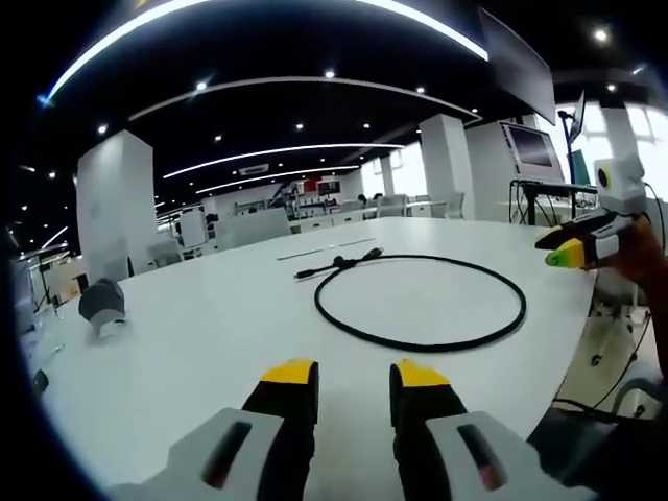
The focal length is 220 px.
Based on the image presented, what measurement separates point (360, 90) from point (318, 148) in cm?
261.8

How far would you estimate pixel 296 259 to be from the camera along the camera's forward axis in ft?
1.772

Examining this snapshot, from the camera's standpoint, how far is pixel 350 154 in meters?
5.951

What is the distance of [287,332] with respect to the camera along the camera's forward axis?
0.686ft

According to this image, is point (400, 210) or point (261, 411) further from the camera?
point (400, 210)

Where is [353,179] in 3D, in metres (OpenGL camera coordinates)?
(0.108, 2.313, -6.218)

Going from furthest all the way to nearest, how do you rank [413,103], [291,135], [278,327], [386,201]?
[291,135], [413,103], [386,201], [278,327]

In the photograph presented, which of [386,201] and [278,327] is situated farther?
[386,201]

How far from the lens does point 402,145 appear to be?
5799mm

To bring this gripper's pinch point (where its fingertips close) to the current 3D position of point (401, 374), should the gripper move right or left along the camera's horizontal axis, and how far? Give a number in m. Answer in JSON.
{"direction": "right", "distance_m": 0.025}

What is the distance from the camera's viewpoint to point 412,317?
0.669 ft

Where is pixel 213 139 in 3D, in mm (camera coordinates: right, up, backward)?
(-2709, 2352, -3304)

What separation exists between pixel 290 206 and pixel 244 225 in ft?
16.507

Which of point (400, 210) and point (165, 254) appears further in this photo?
point (400, 210)

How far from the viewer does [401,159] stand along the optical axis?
20.001ft

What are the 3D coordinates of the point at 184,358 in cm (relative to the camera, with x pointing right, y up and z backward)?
(-17.1, -10.4, -16.3)

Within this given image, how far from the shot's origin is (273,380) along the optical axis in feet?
0.272

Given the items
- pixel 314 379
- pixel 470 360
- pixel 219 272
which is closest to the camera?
pixel 314 379

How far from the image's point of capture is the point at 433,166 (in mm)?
4142

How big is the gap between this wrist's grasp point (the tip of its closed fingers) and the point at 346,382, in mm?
37

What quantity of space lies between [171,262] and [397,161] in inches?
244.75

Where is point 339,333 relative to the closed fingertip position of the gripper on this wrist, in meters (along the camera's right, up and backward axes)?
(-0.007, -0.020, -0.073)

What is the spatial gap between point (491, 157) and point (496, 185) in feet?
2.281

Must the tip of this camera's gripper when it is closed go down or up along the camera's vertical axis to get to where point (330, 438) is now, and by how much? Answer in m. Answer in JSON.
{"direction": "down", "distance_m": 0.048}

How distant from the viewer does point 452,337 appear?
15.9 cm

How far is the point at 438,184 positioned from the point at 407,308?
181.02 inches

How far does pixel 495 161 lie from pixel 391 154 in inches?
123.75
